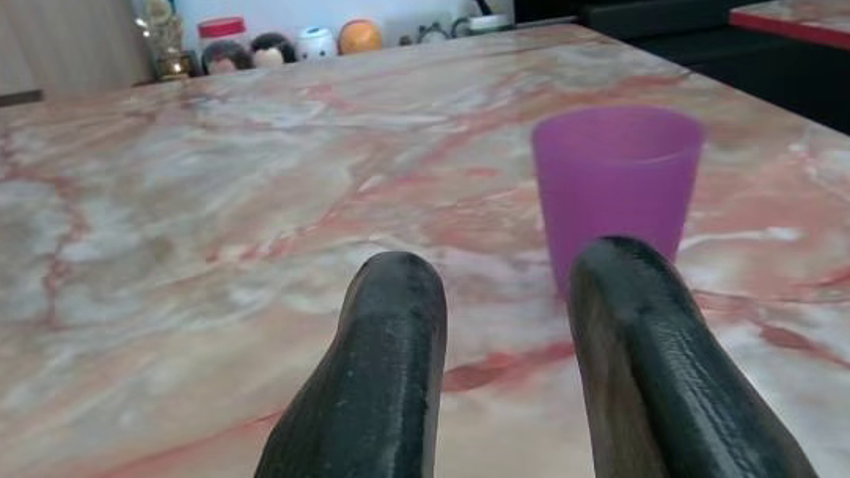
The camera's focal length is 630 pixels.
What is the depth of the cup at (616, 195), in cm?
25.3
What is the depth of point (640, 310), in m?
0.078
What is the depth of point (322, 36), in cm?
140.7
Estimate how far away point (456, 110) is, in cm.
58.8
